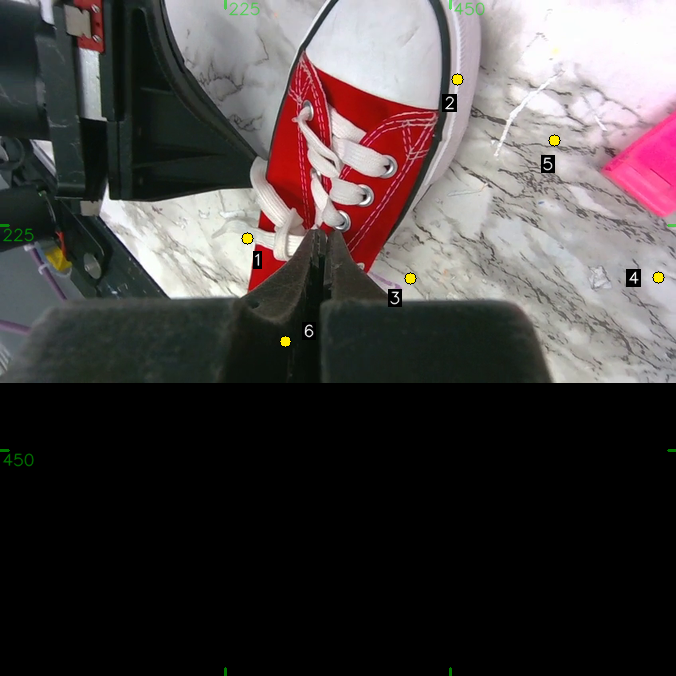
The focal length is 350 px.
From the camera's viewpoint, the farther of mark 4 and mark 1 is mark 1.
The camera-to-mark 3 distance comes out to 202 mm.
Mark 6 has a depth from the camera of 48 mm.
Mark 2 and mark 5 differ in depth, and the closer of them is mark 2.
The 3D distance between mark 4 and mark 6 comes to 173 mm.
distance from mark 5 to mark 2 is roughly 57 mm
